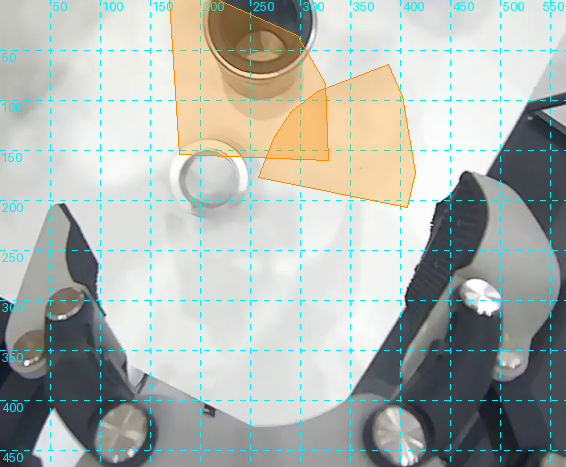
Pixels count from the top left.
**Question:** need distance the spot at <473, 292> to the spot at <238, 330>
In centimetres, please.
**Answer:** 20.8

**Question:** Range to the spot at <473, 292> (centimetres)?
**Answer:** 7.2

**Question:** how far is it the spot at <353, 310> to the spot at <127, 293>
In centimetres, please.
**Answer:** 15.3

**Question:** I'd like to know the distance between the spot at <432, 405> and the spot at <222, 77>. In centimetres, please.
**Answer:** 20.7

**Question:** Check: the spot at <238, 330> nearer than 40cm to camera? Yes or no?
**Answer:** Yes

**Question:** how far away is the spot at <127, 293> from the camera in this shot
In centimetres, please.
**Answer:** 25.2

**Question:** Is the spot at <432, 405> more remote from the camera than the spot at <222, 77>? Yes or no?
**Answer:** No

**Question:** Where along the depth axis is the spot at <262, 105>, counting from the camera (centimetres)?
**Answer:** 22.6

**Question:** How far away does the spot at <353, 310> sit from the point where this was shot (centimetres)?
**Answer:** 26.1

